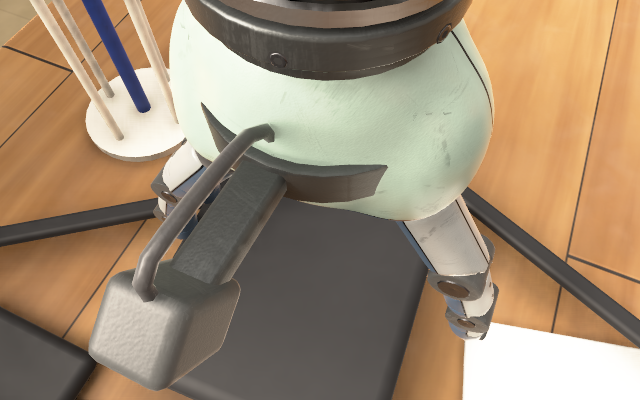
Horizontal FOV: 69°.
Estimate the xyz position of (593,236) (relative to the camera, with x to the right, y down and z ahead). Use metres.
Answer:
(0.179, 0.024, 0.306)

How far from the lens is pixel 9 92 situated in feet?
1.198

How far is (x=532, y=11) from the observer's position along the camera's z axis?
41.3cm

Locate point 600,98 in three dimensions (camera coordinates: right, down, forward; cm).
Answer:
(21.8, -7.9, 36.4)

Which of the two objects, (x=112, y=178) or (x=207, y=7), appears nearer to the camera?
(x=207, y=7)

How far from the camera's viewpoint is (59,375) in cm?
25.1

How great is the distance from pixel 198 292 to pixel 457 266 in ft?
0.325

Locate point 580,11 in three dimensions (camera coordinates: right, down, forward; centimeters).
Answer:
(23.0, -16.6, 41.3)

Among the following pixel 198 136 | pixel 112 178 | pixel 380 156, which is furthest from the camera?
pixel 112 178

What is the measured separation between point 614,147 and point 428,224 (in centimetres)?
27.2

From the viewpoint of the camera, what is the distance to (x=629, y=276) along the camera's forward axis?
0.293 metres

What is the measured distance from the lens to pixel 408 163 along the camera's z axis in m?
0.107

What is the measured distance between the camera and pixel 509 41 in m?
0.395

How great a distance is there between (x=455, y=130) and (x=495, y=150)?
257mm

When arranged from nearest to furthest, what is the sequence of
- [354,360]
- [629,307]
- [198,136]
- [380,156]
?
1. [380,156]
2. [198,136]
3. [354,360]
4. [629,307]

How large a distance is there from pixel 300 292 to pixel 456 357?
0.104 m

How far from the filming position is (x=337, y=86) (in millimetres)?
91

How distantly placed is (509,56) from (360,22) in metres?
0.358

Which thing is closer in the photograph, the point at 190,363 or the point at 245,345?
the point at 190,363

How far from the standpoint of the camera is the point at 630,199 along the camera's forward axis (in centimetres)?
32.0

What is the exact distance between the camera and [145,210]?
287mm

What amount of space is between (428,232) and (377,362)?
9.8 centimetres

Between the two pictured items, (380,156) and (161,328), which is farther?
(380,156)
